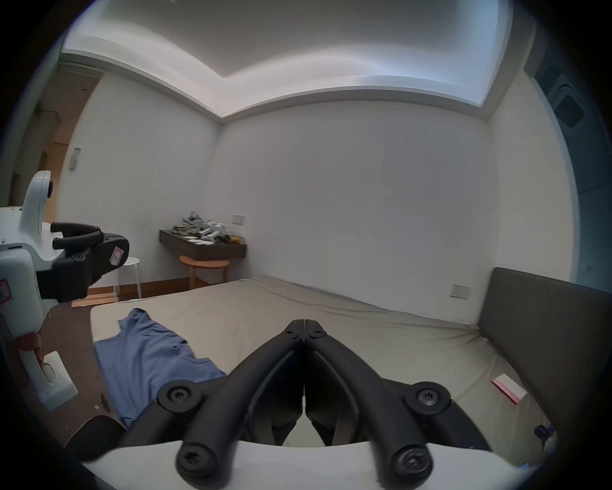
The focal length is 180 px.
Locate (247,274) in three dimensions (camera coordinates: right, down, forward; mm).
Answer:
(-627, 315, 1857)

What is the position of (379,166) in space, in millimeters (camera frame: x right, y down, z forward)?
(605, -645, 1320)

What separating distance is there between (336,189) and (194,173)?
6.024 feet

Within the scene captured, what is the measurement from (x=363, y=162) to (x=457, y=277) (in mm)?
1207

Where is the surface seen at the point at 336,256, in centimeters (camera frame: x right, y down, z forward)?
(24.7, 9.0, 147.4)

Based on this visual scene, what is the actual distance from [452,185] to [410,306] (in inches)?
40.53

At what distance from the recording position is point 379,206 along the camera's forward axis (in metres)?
1.332

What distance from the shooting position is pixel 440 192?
1127 millimetres

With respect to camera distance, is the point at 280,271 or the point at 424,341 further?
the point at 280,271

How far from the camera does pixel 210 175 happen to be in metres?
2.125

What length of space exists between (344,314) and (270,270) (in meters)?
0.888

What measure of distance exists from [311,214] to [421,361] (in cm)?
133.9

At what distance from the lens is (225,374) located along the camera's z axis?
0.454 m

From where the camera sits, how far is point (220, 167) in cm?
204.6

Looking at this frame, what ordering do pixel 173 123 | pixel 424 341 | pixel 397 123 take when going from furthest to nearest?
pixel 173 123, pixel 397 123, pixel 424 341

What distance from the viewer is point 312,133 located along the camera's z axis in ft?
5.089

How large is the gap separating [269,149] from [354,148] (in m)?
0.903

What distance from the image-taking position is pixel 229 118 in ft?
6.287

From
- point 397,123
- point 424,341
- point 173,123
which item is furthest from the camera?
point 173,123

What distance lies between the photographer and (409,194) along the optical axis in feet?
4.043

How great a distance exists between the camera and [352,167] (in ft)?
4.628

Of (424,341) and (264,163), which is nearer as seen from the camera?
(424,341)
